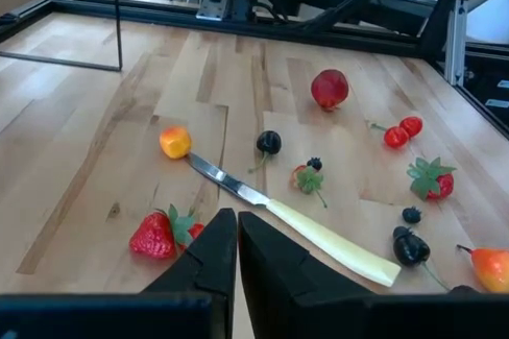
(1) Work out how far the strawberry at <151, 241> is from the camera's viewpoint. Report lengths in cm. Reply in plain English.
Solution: Its depth is about 23.5 centimeters.
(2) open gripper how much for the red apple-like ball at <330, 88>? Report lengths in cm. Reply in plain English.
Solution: 4.6 centimeters
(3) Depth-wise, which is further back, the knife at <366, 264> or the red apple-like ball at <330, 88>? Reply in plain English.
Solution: The farther one is the red apple-like ball.
